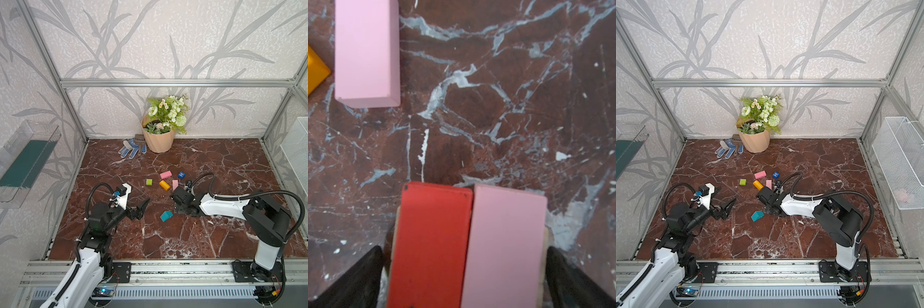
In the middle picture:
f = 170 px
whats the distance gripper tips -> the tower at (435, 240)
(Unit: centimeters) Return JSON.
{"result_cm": 3.1}
